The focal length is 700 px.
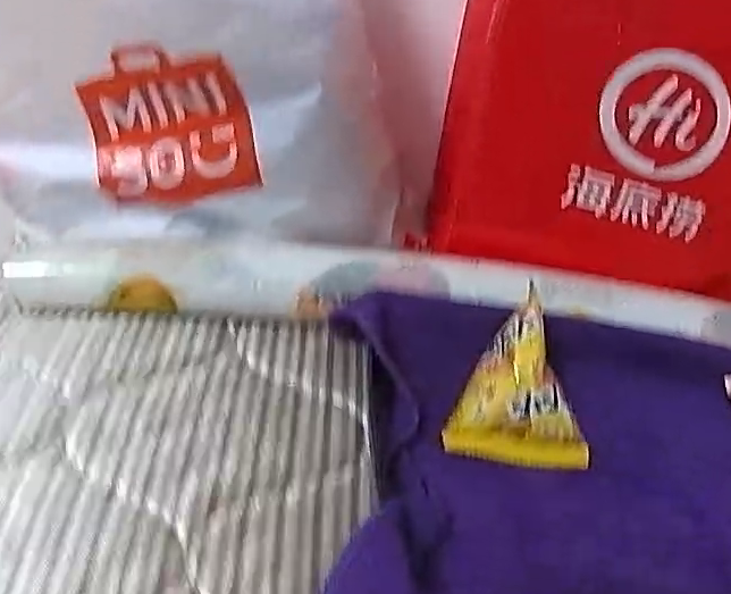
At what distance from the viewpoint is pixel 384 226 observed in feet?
1.46

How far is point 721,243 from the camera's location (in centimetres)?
43.2

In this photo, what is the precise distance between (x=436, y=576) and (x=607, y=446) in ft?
0.44

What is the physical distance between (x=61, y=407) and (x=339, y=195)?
19.0 centimetres

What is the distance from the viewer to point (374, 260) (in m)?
0.39

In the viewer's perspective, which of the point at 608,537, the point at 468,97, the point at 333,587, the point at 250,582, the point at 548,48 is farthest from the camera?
the point at 468,97

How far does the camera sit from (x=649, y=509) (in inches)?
12.20

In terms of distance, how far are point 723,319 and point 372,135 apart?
24.6cm

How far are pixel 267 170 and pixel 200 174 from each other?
0.04m

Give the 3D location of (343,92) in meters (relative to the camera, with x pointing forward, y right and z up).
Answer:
(0.372, -0.013, 0.113)

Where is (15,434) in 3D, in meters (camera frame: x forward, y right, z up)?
(0.306, -0.171, -0.055)

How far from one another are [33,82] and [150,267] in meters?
0.13

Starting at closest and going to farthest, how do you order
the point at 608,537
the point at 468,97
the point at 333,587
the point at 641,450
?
the point at 333,587 < the point at 608,537 < the point at 641,450 < the point at 468,97

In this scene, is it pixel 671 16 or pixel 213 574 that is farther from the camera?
pixel 671 16

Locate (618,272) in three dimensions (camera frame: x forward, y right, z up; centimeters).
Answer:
(45.0, 16.6, 2.3)

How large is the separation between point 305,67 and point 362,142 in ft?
0.22

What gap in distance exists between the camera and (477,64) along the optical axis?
0.40 metres

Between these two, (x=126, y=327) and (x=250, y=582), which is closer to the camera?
(x=250, y=582)

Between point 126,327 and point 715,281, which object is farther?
point 715,281

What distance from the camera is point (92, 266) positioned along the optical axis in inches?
14.67

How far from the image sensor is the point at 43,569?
0.24 meters

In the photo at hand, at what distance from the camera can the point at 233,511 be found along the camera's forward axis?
0.932ft

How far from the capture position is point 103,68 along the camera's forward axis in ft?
1.11
